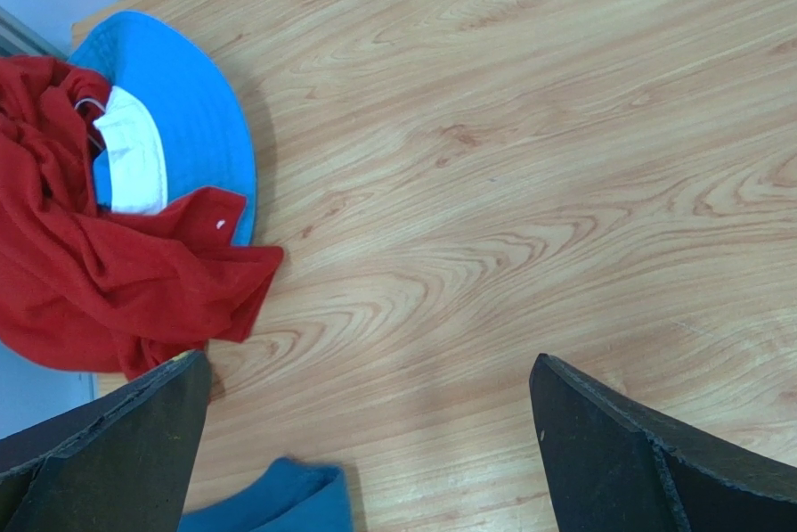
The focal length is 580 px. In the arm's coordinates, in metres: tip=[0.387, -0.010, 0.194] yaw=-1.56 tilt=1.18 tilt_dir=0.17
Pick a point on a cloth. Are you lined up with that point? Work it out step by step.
Cloth: at (109, 289)
Going straight down, the gripper lands at: (488, 421)
Gap right in the image ≈ -0.198 m
Gap up in the image ≈ 0.070 m
Image right, in the arm's axes = (cos(yaw), sin(yaw)) = (cos(-1.56), sin(-1.56)) = (0.011, -1.000)
Image up, in the arm's axes = (-sin(yaw), cos(yaw)) = (1.000, 0.011)
Move = gap right × image right + gap up × image up = -0.198 × (0.011, -1.000) + 0.070 × (1.000, 0.011) = (0.068, 0.199) m
Goal = tip + move = (0.387, -0.010) + (0.068, 0.199) = (0.455, 0.189) m
Length of the move = √(0.068² + 0.199²) = 0.210 m
Lined up (within 0.02 m)? 0.210 ≥ 0.02, so no
